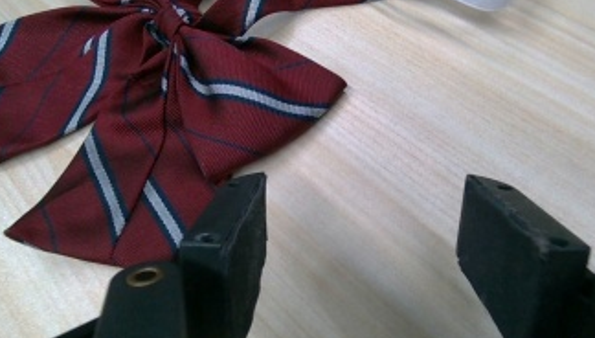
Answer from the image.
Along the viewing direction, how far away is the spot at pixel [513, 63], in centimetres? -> roughly 13.7 cm
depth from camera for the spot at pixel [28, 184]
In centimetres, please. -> roughly 15.1 cm
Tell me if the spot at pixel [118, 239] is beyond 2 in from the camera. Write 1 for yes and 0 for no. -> 1
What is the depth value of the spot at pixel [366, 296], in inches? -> roughly 4.5 in
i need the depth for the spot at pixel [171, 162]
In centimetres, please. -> roughly 14.1 cm
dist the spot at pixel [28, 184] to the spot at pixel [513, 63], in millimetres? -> roughly 180 mm
